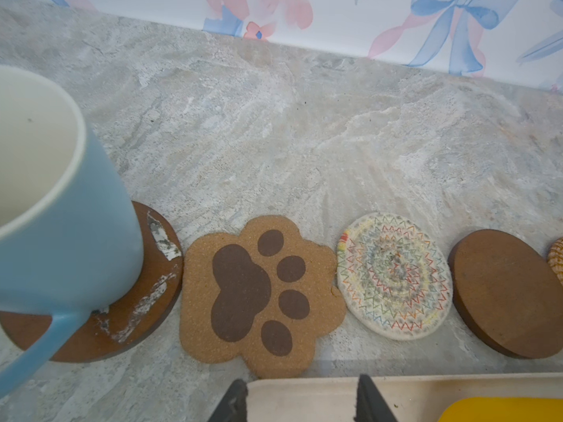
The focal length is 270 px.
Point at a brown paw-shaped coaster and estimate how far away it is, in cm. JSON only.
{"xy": [262, 300], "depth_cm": 19.6}
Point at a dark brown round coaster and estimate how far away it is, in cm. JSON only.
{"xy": [510, 298], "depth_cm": 22.9}
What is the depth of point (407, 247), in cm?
23.8
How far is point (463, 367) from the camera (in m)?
0.208
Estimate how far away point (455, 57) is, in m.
0.406
